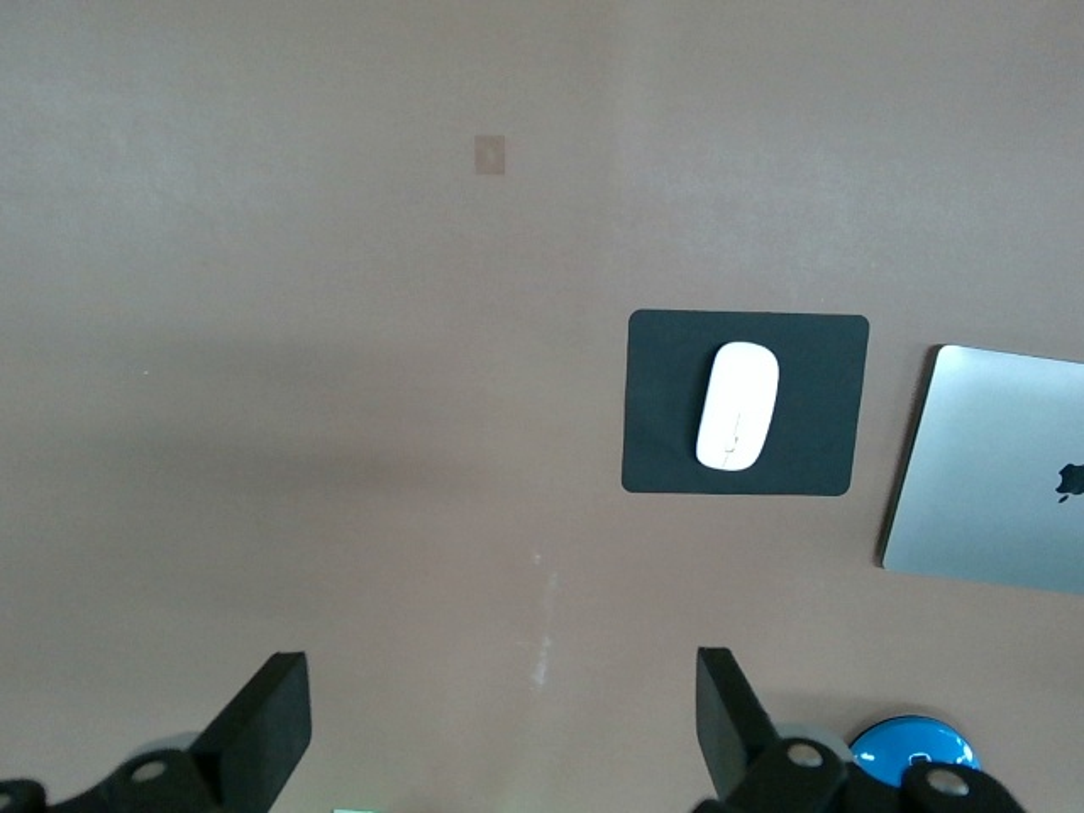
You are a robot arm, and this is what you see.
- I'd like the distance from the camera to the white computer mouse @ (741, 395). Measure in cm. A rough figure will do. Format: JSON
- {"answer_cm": 55}
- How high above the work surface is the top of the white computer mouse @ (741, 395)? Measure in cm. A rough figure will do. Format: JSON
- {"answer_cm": 2}
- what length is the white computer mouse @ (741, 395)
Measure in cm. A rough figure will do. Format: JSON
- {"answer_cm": 11}
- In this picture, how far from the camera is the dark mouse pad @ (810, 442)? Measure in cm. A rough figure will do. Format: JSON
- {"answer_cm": 59}
